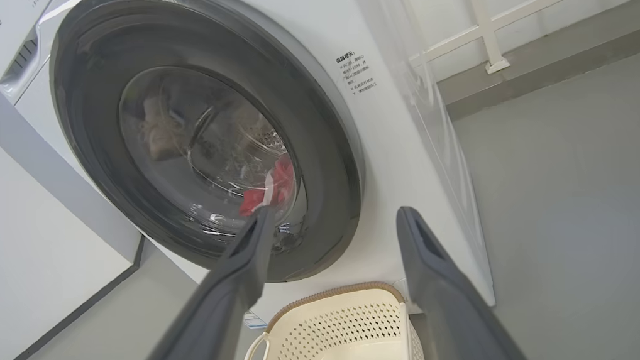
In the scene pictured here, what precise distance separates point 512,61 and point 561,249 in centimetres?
69.0

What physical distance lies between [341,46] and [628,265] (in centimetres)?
54.5

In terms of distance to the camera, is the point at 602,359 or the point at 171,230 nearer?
the point at 602,359

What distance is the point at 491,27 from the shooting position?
894mm

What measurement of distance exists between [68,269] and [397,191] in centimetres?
175.0

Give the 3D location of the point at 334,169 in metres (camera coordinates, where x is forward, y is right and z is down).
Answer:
(0.353, 0.017, -0.012)

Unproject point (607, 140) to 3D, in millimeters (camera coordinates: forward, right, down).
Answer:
(650, 639, -87)

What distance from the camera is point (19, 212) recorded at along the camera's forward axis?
4.450 feet

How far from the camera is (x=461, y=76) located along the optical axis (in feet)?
3.374

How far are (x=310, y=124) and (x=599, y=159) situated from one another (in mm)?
673

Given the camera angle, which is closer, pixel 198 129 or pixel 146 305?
pixel 198 129

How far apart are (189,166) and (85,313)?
1.525m

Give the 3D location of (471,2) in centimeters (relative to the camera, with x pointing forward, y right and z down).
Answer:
(87.2, 45.3, -52.9)

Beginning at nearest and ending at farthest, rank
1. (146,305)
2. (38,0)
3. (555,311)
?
(38,0) → (555,311) → (146,305)

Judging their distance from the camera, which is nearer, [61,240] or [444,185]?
[444,185]

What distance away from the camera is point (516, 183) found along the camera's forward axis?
0.696 meters

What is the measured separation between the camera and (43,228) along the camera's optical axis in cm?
140.5

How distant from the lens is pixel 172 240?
56.2 cm

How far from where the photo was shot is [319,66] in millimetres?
326

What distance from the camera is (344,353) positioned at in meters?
0.590

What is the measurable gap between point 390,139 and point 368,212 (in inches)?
4.83

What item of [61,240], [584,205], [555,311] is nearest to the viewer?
[555,311]

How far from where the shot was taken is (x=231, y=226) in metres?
0.552
